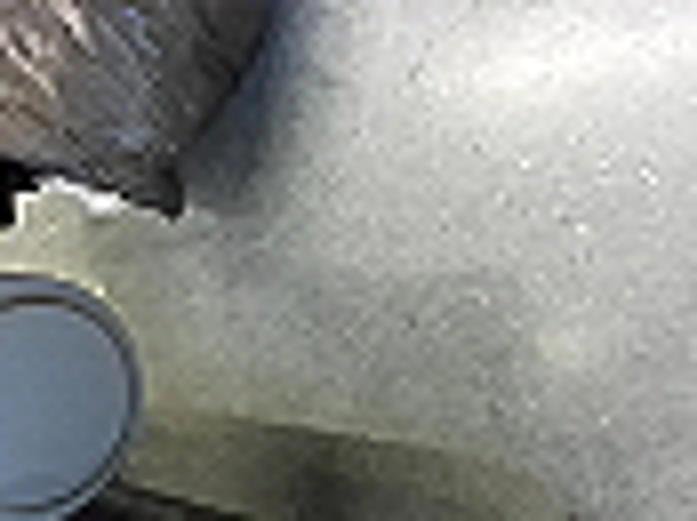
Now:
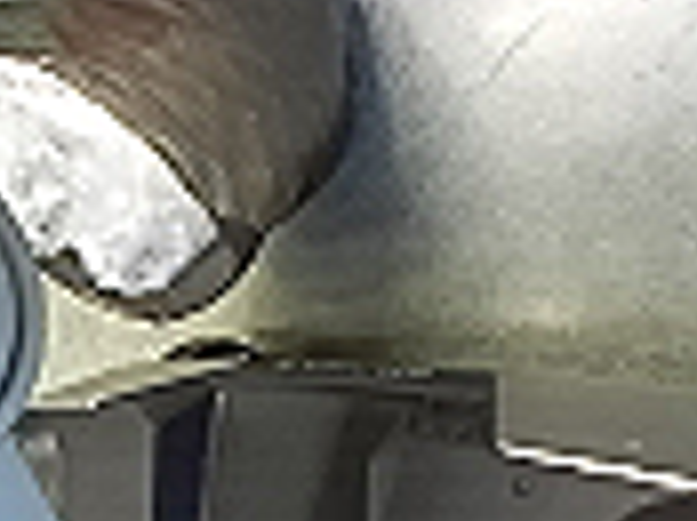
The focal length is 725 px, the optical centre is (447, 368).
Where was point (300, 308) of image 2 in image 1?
hidden
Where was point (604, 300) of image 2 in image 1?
[402, 436]
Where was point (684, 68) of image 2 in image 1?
[484, 226]
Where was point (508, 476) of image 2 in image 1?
out of view
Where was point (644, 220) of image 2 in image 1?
[441, 365]
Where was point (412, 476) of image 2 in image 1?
out of view
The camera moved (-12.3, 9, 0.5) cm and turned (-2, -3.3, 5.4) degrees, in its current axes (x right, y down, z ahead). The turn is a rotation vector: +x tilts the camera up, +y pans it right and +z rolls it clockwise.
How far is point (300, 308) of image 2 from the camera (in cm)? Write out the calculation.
Same point in image 1: hidden, so can't triangulate
Depth: about 76.3 cm
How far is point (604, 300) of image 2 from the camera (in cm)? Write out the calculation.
Same point in image 1: (402, 436)
Lens distortion: small
Corrected for the turn = (402, 436) rotated by (2, 3.3, -5.4) degrees = (449, 412)
Parallax in x = 449 - 604 = -155 px
Pixels from centre = 449 - 447 = 2 px
Depth = (focal length * move right - pixels from centre * move ahead) / parallax = (725 * (-12.3) - 2 * 0.5) / (-155) = (-8917.5 - 1) / (-155) = -8918.5 / (-155) = 57.5 cm
